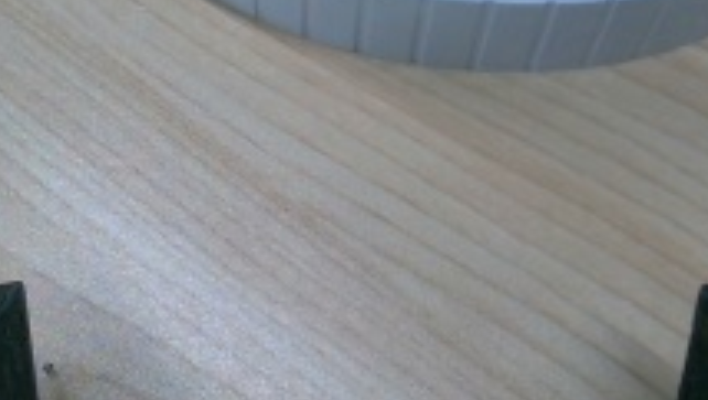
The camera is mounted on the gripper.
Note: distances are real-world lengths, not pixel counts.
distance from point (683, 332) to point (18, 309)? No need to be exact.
9 cm

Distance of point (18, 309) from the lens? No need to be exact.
8 cm

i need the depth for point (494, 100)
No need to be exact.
13 cm

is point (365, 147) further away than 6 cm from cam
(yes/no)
yes

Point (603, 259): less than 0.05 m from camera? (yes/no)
no

